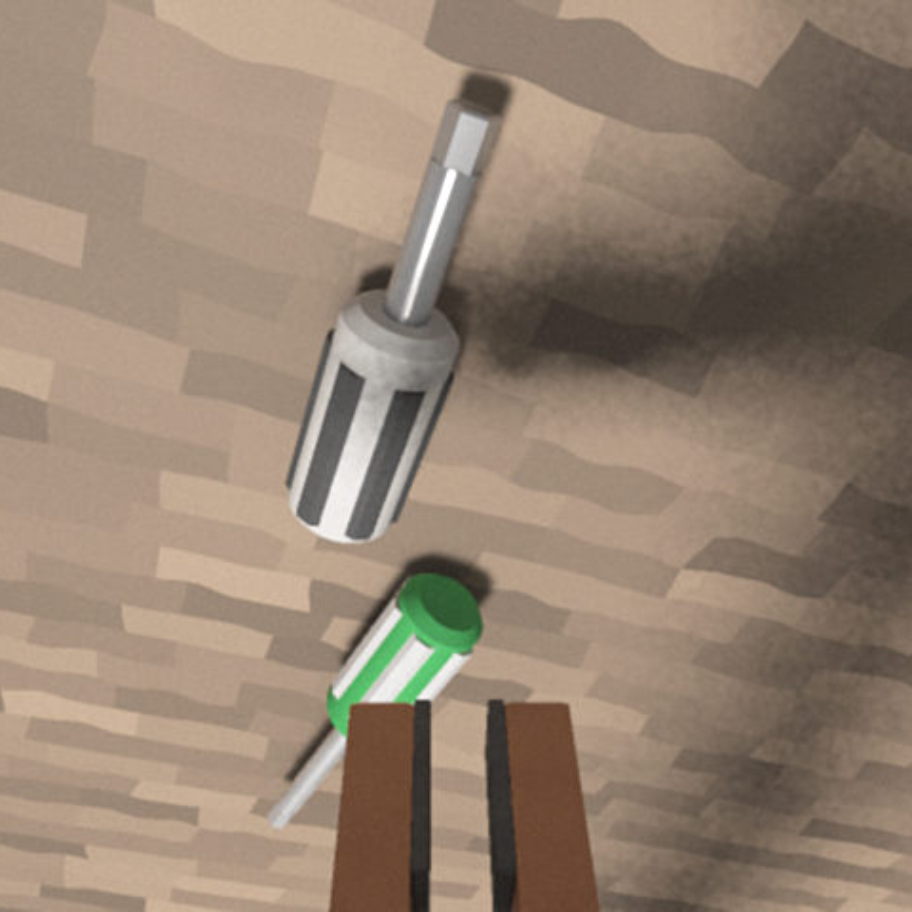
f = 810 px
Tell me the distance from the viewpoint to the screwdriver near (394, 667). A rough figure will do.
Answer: 8in
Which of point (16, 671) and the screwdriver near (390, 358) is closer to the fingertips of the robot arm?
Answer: The screwdriver near (390, 358)
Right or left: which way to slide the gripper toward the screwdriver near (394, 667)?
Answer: Left
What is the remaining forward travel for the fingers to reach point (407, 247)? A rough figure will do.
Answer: 3in
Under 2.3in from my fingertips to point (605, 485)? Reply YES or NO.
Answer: NO
